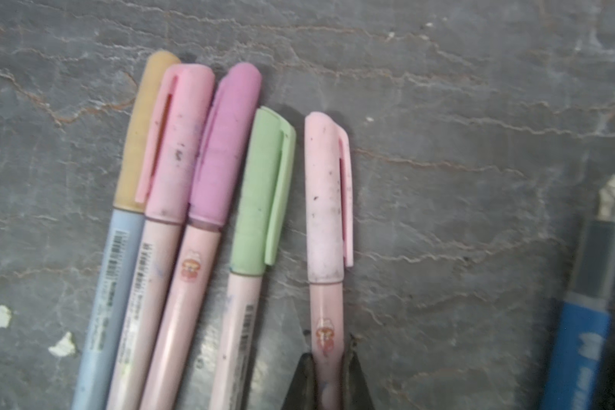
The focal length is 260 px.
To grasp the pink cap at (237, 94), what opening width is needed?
About 1.7 centimeters

